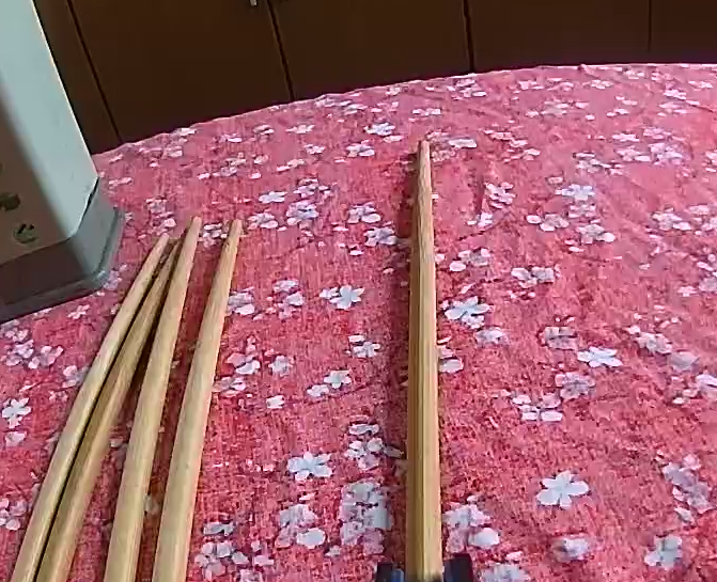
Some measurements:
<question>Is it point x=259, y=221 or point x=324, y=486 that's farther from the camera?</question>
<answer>Point x=259, y=221</answer>
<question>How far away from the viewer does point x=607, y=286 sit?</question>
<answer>~18.7 cm</answer>
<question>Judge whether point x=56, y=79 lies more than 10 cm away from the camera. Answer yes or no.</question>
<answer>Yes</answer>
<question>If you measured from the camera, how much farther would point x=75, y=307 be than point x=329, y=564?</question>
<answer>~10.0 cm</answer>
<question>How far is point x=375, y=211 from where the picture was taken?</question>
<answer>~23.9 cm</answer>
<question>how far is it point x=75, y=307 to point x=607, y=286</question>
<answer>~18.5 cm</answer>
